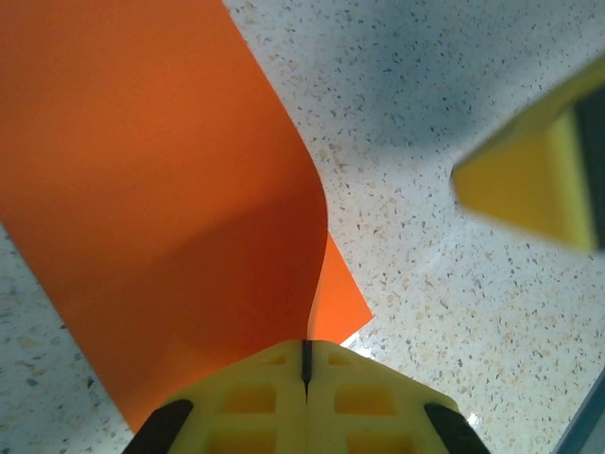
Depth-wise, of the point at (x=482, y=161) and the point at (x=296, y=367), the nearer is the point at (x=296, y=367).
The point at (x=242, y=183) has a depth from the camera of 14 centimetres.
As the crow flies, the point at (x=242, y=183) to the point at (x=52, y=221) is 6 centimetres.
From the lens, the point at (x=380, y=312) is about 16 centimetres away.
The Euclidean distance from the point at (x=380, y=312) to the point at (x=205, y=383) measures 11 centimetres.
